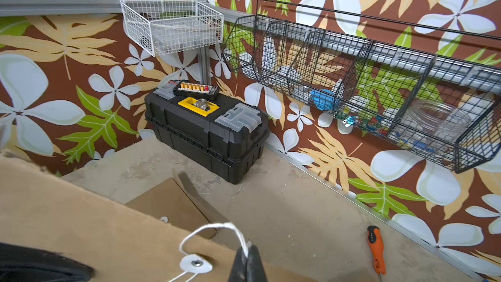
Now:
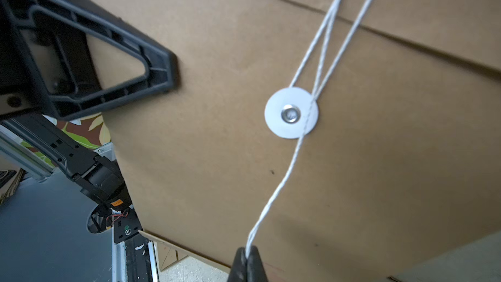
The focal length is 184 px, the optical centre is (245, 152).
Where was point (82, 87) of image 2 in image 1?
moved
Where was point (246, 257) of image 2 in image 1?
on the gripper
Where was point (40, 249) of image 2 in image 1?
out of view
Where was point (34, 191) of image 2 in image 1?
out of view
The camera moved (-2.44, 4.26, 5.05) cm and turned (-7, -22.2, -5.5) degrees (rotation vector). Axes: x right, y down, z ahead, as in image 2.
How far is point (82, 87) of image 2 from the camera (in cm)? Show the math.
Match in image 1: it moved, so can't triangulate
Depth: about 10.3 cm
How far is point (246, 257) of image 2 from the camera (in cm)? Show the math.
Match in image 1: it moves with the camera, so can't triangulate
Depth: about 8.5 cm
